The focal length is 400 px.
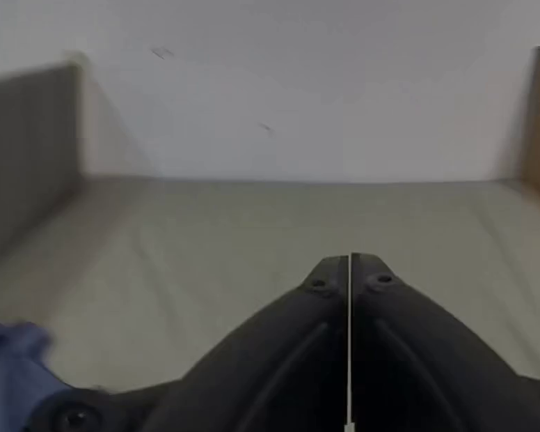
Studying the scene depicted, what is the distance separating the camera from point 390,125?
1.187m

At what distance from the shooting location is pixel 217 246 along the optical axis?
34.83 inches

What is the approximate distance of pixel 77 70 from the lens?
108.7 centimetres

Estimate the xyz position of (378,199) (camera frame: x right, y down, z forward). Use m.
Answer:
(0.310, -0.041, 1.115)

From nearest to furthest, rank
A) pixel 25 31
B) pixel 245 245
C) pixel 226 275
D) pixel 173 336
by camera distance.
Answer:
pixel 173 336
pixel 226 275
pixel 245 245
pixel 25 31

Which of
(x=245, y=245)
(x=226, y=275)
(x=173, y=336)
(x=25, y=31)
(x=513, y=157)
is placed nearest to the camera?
(x=173, y=336)

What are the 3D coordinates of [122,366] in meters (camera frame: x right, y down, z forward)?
(-0.218, 0.230, 0.551)

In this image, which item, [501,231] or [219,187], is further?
[219,187]

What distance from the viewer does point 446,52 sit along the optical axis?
1081mm

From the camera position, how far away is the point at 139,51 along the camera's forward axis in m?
1.077

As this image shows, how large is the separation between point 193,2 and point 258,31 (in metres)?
0.211

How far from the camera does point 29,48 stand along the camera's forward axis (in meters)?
1.063

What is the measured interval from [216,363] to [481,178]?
1443 millimetres

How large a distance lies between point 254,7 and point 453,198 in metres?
0.822

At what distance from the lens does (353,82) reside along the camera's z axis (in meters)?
1.124

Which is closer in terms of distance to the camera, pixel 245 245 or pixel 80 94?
pixel 245 245

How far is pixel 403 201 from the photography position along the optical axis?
3.624 ft

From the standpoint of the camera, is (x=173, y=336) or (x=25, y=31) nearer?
(x=173, y=336)

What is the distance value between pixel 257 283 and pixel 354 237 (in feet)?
0.910

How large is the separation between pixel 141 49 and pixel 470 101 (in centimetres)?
107.1

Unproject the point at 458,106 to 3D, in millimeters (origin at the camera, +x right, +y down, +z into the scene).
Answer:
(620, -338, 1164)

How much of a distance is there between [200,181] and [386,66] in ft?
2.216

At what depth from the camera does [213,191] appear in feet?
3.844
